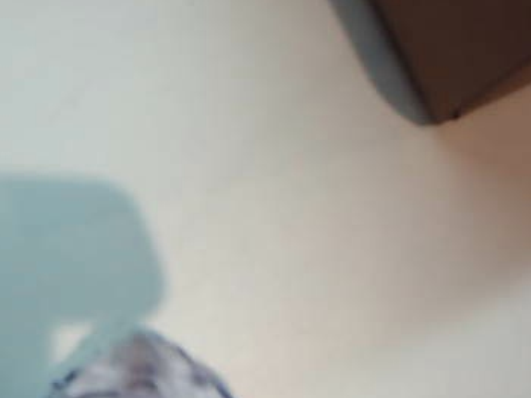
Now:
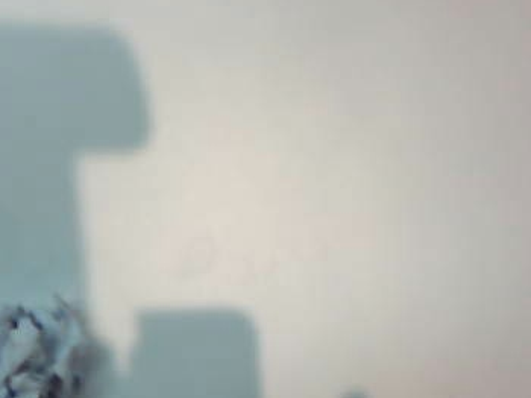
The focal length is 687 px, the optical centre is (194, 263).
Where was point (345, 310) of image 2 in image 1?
out of view
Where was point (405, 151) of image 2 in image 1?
out of view
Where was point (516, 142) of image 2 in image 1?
out of view
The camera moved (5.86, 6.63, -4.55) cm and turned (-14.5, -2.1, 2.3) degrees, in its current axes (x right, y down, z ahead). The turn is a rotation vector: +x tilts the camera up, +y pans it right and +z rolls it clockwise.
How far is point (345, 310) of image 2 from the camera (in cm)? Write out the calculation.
In image 1: out of view, so can't triangulate
Depth by eye ≈ 18.3 cm
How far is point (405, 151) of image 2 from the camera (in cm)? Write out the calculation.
In image 1: out of view, so can't triangulate
Depth by eye ≈ 17.8 cm
